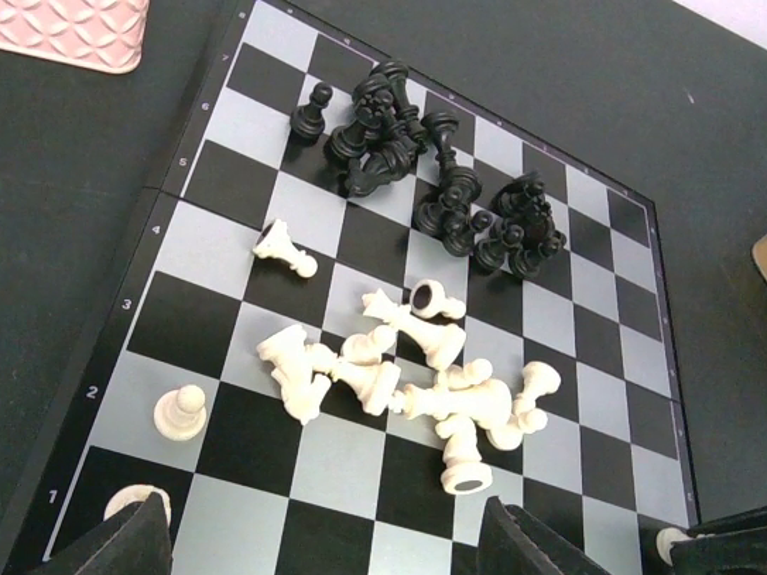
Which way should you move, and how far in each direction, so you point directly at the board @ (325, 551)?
0.0 in to the left, then 2.6 in down.
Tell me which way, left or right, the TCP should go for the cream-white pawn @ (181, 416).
Left.
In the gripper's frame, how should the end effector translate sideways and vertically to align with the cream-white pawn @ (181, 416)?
1.7 in to the left, then 0.8 in down.
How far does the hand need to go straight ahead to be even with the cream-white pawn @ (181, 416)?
2.7 in.
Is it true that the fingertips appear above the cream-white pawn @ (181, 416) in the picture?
No.
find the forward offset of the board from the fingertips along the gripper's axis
2.3 in.
